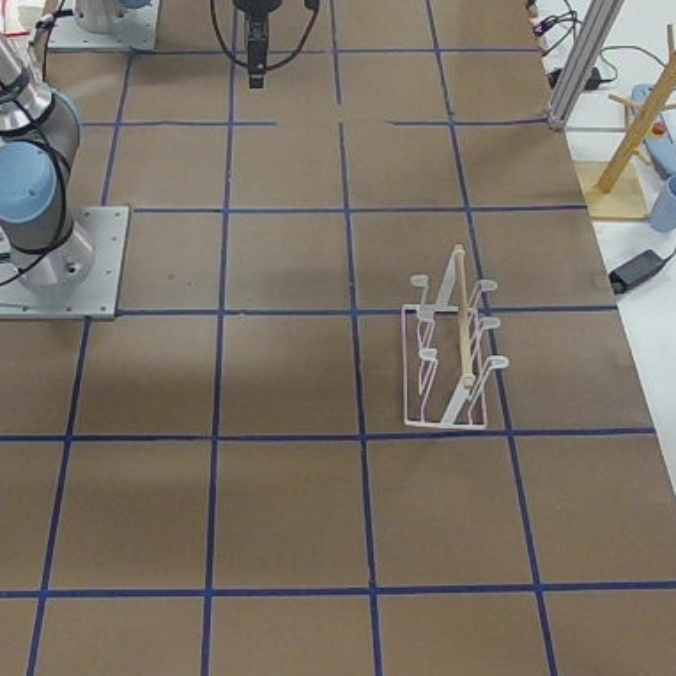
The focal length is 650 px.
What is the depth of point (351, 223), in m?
1.277
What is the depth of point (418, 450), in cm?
105.0
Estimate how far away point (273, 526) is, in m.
0.993
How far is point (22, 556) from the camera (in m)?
0.971
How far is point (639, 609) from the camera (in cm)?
92.8
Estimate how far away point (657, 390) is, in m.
1.181
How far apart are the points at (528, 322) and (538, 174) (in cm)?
37.3
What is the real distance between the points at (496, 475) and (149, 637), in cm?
57.2
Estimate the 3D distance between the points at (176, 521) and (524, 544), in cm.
52.6
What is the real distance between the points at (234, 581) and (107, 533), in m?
0.207
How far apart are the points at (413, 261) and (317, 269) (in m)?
0.181
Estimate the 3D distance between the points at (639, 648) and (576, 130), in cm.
111.4
